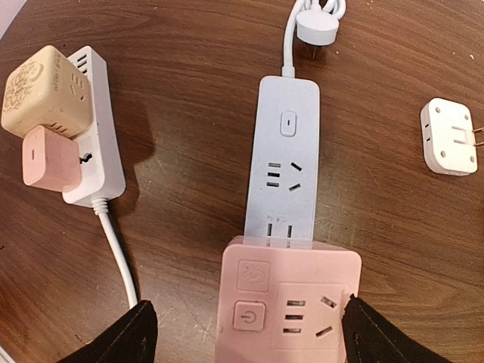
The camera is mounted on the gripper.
How far in the gripper's pointing direction does the beige cube lie beyond the fingertips? Give it in cm. Return JSON. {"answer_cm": 7.8}
How far away from the fingertips is the adapter @ (x=284, y=298)? Give it in cm. Return JSON. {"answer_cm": 1.6}
how much do we shift the wrist sideways to center the fingers on the beige cube
Give it in cm. Return JSON. Count right as positive. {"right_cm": -13.3}
